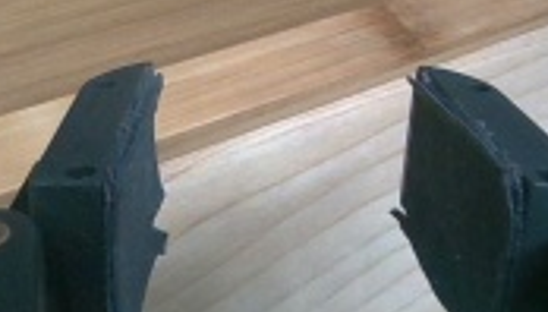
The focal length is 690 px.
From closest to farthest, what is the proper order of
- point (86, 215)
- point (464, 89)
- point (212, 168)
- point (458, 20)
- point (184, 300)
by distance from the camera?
point (86, 215)
point (464, 89)
point (184, 300)
point (212, 168)
point (458, 20)

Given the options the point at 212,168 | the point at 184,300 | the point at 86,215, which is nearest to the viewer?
the point at 86,215

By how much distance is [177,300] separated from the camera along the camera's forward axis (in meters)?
0.14

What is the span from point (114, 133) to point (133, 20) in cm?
10.7

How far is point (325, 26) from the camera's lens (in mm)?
186

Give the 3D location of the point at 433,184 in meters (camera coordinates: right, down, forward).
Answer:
(0.022, 0.004, 0.097)

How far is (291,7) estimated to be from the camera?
19.8 centimetres

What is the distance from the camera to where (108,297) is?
0.08 meters

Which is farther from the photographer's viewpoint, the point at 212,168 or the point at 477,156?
the point at 212,168

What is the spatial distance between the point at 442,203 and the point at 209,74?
90mm

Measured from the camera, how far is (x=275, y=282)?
15.2cm

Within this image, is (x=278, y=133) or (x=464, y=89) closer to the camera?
(x=464, y=89)

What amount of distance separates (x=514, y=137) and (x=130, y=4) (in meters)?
0.13

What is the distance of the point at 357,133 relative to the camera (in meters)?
0.18

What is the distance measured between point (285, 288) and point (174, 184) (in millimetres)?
35

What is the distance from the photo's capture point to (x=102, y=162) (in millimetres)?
78

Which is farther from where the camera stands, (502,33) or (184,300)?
(502,33)

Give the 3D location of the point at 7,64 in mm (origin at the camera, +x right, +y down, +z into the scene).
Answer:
(-68, -23, 168)

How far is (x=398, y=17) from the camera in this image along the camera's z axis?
0.19 meters

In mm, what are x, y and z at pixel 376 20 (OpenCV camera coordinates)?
(28, -38, 191)

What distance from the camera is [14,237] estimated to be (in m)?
0.07
